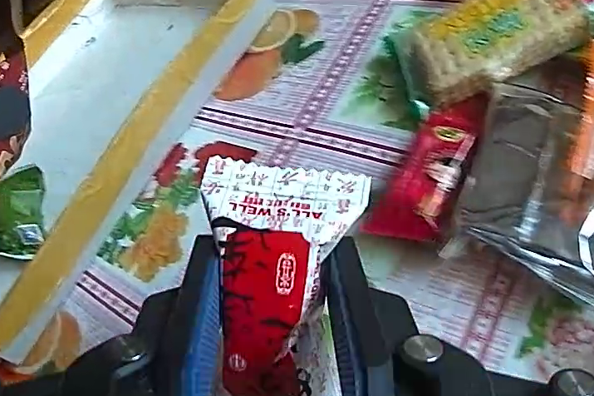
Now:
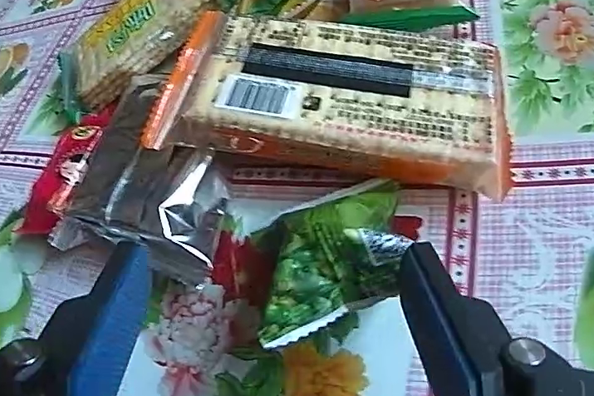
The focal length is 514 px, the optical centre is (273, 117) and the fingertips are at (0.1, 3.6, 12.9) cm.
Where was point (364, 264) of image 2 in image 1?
out of view
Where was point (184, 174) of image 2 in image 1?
[590, 204]
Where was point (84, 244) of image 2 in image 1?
[460, 256]
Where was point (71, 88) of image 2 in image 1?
[419, 80]
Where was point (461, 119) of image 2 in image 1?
out of view
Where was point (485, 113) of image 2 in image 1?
out of view
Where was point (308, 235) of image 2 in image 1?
out of view
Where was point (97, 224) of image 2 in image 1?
[505, 242]
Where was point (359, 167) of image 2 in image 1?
out of view
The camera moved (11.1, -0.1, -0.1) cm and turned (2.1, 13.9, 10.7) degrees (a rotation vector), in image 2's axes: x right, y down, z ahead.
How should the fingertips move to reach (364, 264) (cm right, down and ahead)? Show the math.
In image 1: out of view, so can't triangulate
Depth: about 12.8 cm
Right of the camera = (x - centre x) * depth / focal length = (364 - 273) * 12.8 / 514 = 2.3 cm
Down from the camera = (y - centre y) * depth / focal length = (264 - 117) * 12.8 / 514 = 3.7 cm
Offset = (right, down, depth) - fingertips = (2.3, 3.7, 12.8) - (0.1, 3.6, 12.9) = (2.2, 0.1, -0.1) cm
Between the fingers? maybe
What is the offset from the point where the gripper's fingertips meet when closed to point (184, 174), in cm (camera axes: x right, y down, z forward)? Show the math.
In image 1: (590, 204)
Lens distortion: too large to triangulate
Depth: about 17.8 cm
Right of the camera = (x - centre x) * depth / focal length = (184 - 273) * 17.8 / 514 = -3.1 cm
Down from the camera = (y - centre y) * depth / focal length = (174 - 117) * 17.8 / 514 = 2.0 cm
Offset = (right, down, depth) - fingertips = (-3.1, 2.0, 17.8) - (0.1, 3.6, 12.9) = (-3.2, -1.6, 4.9) cm
Between the fingers? no
